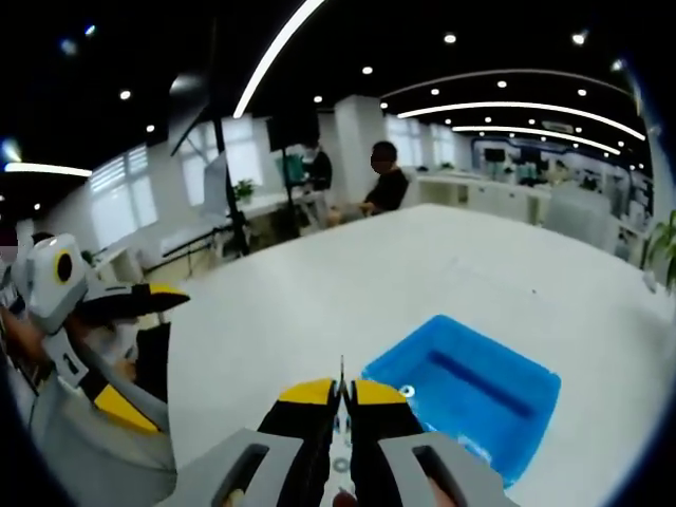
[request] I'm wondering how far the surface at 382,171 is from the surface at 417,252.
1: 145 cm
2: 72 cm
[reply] 1: 145 cm
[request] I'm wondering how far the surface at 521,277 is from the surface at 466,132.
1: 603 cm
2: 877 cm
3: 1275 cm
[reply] 1: 603 cm
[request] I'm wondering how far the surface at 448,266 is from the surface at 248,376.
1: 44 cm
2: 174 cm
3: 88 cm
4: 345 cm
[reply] 1: 44 cm
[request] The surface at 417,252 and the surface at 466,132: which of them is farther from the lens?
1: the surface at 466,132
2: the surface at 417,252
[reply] 1: the surface at 466,132
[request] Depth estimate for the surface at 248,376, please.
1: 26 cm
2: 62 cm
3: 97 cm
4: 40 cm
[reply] 1: 26 cm
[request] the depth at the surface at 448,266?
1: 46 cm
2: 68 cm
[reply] 1: 46 cm
